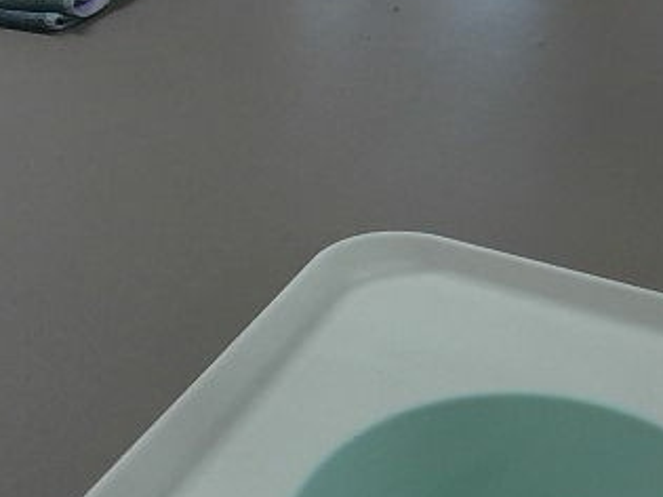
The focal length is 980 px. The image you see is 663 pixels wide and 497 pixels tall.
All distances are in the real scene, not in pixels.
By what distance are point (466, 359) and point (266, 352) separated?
0.200 ft

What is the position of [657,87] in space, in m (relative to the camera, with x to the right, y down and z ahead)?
(0.169, -0.083, 0.499)

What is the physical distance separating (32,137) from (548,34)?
11.75 inches

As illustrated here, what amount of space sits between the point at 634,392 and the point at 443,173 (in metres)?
0.15

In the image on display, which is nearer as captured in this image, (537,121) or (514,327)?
(514,327)

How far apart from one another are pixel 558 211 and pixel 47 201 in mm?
197

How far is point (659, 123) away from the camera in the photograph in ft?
1.51

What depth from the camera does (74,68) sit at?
492mm

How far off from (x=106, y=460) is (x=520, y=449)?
138mm

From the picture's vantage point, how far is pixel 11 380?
0.29 meters

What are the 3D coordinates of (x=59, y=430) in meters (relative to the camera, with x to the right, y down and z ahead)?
(-0.074, 0.050, 0.270)

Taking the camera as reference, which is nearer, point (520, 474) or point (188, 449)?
point (520, 474)

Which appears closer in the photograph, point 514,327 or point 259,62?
point 514,327

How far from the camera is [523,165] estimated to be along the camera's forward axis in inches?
16.43

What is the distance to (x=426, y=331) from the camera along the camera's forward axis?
12.15 inches

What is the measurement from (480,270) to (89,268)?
0.437ft

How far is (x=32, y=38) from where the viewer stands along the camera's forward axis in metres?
0.52

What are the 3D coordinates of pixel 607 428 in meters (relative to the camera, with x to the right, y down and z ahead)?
(0.044, 0.029, 0.153)

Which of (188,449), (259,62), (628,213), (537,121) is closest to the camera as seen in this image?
(188,449)

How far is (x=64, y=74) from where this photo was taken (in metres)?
0.49

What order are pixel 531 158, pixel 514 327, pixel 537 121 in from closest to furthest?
pixel 514 327 → pixel 531 158 → pixel 537 121

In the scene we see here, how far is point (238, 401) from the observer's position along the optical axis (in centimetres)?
27.6

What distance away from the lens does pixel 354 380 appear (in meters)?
0.29
